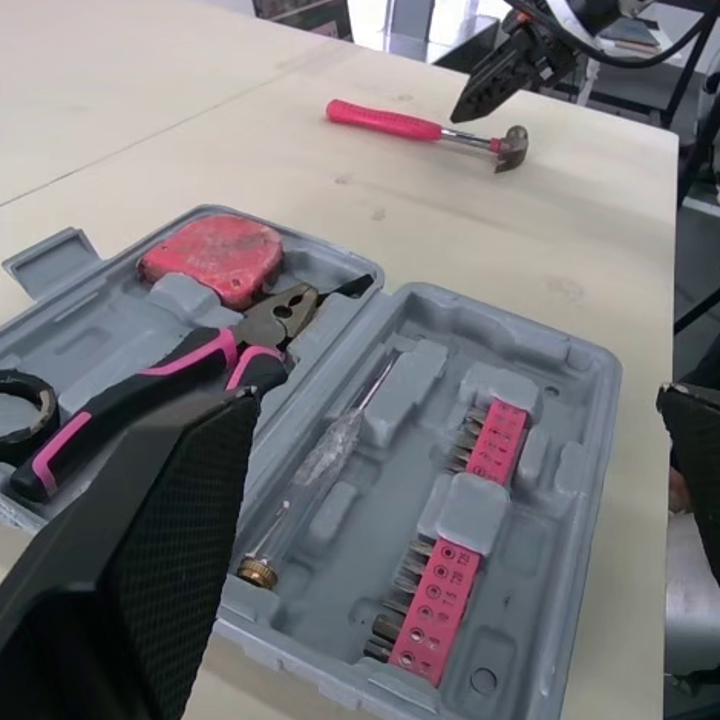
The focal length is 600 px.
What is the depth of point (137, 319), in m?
0.27
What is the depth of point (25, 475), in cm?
19.4
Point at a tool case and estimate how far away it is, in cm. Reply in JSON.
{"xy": [98, 325], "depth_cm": 26.7}
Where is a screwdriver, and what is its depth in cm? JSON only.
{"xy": [319, 469], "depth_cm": 22.3}
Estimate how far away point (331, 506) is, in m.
0.22
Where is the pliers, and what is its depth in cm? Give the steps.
Location: (244, 351)
Endpoints: (26, 461), (307, 324)
Span in the image = sqrt((307 - 26)^2 + (461 - 324)^2) = 313 px
True span: about 12.8 cm
Depth = focal length * true span / span in the image = 600 * 12.8 / 313 = 24.5 cm
